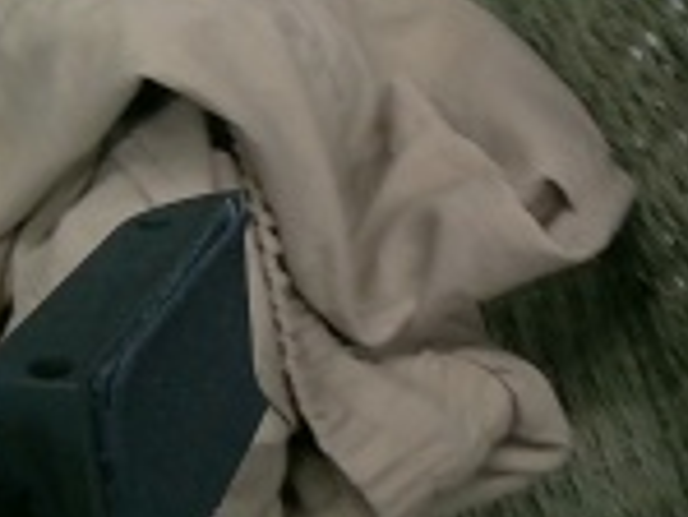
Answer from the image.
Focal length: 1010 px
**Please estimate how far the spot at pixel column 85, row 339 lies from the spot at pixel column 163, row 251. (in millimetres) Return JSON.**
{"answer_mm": 16}

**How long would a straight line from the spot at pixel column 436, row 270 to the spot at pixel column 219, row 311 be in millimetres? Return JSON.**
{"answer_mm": 135}

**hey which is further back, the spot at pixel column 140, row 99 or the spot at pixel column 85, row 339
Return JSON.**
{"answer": "spot at pixel column 140, row 99"}

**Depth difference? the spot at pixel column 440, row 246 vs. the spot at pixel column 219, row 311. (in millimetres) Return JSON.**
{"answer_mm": 130}

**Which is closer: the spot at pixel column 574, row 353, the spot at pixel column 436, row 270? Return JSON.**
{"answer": "spot at pixel column 436, row 270"}

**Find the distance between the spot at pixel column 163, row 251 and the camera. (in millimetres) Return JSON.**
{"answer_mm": 94}

